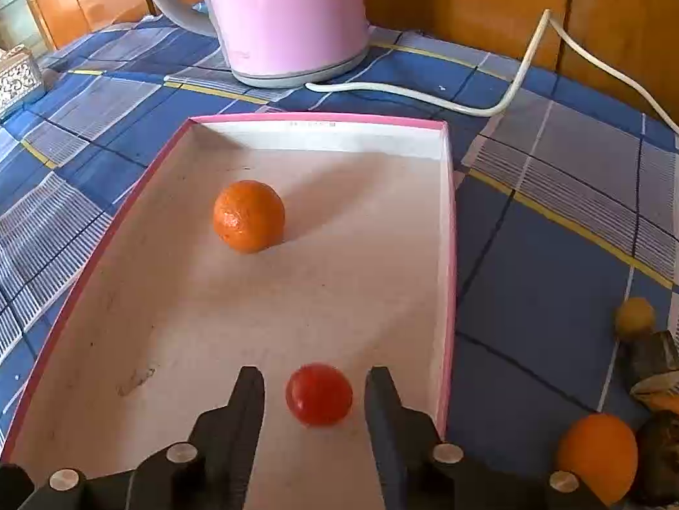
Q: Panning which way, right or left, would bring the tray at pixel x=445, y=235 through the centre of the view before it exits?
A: right
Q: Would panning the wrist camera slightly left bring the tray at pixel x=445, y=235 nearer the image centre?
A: no
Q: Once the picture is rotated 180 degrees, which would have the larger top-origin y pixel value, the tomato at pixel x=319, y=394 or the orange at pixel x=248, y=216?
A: the orange
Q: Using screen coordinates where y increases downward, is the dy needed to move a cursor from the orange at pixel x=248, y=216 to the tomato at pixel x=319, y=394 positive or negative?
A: positive
